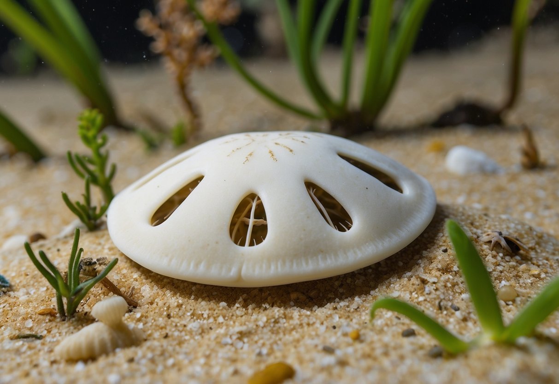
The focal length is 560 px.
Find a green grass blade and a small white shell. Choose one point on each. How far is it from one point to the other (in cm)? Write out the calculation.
Green grass blade: at (476, 281), depth ≈ 10.1 cm
Small white shell: at (100, 333), depth ≈ 10.9 cm
Difference in the image plane ≈ 7.1 cm
Depth difference = 10.9 - 10.1 = 0.8 cm
Total distance = √(difference in the image plane² + depth difference²) = √(7.1² + 0.8²) = 7.1 cm
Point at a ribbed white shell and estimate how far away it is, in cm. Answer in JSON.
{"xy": [281, 203], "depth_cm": 12.4}
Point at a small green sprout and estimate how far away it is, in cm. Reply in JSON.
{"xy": [92, 170], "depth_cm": 17.1}
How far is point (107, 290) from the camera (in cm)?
12.9
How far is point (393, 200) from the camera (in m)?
0.132
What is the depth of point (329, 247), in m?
0.121
